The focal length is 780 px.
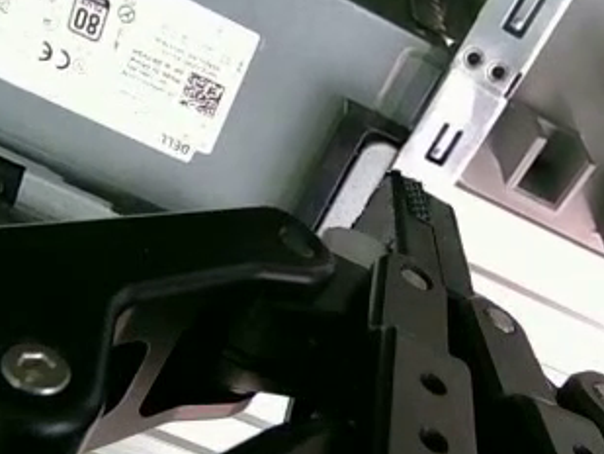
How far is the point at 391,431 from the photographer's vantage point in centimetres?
8.0

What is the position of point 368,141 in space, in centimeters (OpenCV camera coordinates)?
(1.8, -2.2, 20.4)

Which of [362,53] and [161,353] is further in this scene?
[362,53]

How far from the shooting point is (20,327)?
7.9 centimetres

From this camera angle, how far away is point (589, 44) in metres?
0.344

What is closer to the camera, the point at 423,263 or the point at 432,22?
the point at 423,263

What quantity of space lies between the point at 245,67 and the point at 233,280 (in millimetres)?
115

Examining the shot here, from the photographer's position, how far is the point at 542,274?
0.409 meters

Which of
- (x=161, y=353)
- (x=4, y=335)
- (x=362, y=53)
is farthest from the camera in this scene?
(x=362, y=53)

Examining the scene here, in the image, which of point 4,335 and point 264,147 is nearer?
point 4,335

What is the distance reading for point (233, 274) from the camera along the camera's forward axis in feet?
0.341

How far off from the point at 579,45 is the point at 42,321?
31.8 centimetres

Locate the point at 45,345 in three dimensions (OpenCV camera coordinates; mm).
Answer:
(-25, 12, 78)

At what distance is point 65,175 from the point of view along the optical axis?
22.7 cm

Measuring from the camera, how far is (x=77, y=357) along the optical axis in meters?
0.078

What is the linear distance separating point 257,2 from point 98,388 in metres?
0.144

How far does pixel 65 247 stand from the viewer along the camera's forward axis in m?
0.094

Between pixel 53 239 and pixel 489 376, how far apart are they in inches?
2.41

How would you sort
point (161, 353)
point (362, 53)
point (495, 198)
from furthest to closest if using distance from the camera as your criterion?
point (495, 198) → point (362, 53) → point (161, 353)

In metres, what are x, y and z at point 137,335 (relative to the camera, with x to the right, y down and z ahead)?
(-0.020, 0.013, 0.095)

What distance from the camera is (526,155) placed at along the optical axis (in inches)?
13.00

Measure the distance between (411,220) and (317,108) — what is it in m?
0.073

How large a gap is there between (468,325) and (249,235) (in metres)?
0.037
